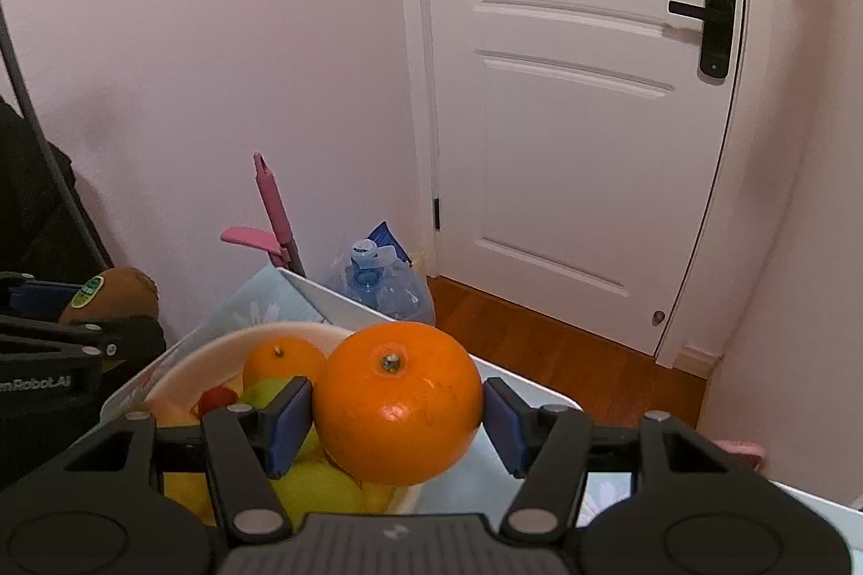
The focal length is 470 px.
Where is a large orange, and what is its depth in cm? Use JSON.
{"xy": [396, 403], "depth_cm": 11.9}
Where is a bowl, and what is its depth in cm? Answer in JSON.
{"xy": [211, 366], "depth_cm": 32.7}
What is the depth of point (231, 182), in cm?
87.0
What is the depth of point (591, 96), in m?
0.945
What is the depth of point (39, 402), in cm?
11.1
